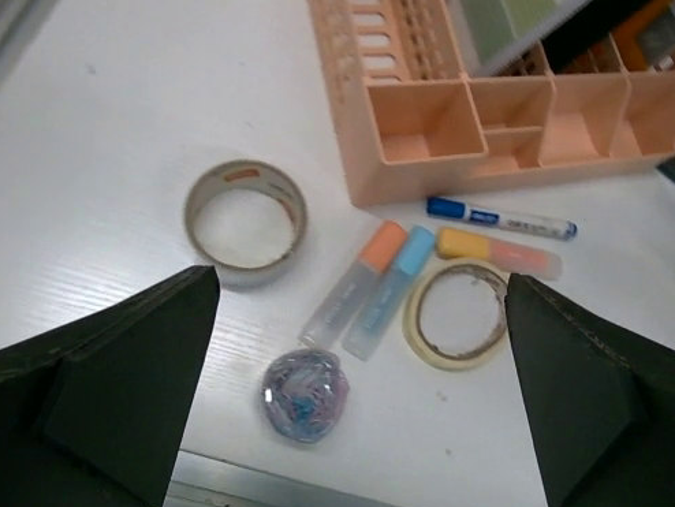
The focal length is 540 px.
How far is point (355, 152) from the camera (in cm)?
41.6
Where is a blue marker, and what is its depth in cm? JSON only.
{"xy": [444, 208], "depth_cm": 45.5}
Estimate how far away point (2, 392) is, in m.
0.067
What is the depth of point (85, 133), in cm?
40.1
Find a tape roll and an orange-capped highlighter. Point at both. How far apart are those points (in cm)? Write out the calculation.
Tape roll: at (481, 269), depth ≈ 45.1 cm
Orange-capped highlighter: at (514, 258), depth ≈ 45.8 cm
Difference in the image plane ≈ 3.1 cm
Depth difference = 45.8 - 45.1 = 0.7 cm
Total distance = √(difference in the image plane² + depth difference²) = √(3.1² + 0.7²) = 3.2 cm
